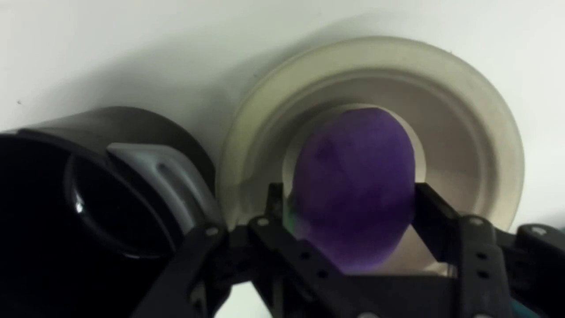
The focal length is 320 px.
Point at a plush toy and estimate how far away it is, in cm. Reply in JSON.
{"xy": [355, 172], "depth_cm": 14.1}
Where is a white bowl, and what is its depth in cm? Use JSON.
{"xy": [384, 55], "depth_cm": 14.5}
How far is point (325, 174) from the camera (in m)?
0.144
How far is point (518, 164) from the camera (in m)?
0.161
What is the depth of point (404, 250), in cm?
20.2
